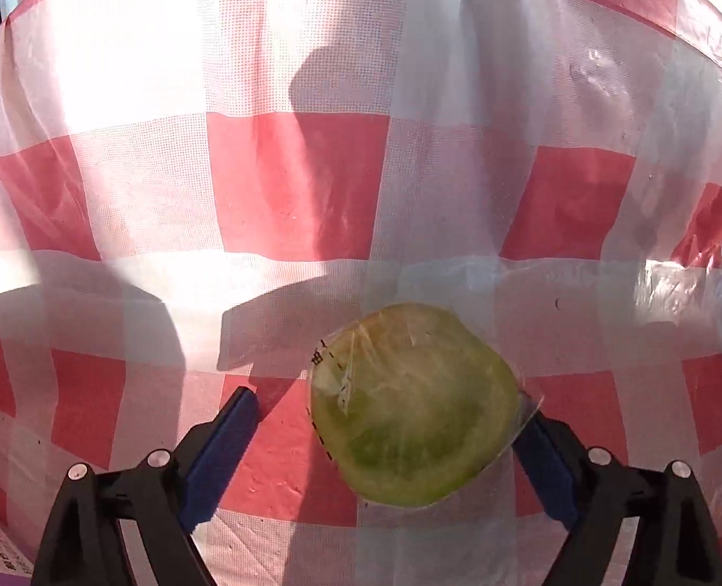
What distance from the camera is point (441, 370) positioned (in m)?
0.088

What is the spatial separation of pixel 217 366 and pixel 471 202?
0.120 meters

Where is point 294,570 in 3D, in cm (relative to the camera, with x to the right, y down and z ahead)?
(-2.5, 9.6, 8.2)

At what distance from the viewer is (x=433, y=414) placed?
8.1 centimetres

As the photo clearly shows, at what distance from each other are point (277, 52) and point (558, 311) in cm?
14.6

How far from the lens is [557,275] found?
0.431 ft

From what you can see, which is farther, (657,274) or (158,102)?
(657,274)

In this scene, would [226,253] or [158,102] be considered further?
[226,253]

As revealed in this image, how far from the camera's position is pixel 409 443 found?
0.078 meters

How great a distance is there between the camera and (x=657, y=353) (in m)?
0.115

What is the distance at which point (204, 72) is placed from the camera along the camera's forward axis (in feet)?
0.218

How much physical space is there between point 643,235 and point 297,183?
15.8 cm

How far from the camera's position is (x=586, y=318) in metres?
0.128

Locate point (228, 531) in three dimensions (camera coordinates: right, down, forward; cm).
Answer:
(-5.1, 8.7, 9.0)

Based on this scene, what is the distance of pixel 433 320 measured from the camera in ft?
0.324

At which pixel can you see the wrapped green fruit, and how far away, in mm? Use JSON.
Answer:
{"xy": [414, 405], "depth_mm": 84}

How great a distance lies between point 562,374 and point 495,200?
0.256 feet

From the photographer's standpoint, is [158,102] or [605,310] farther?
[605,310]
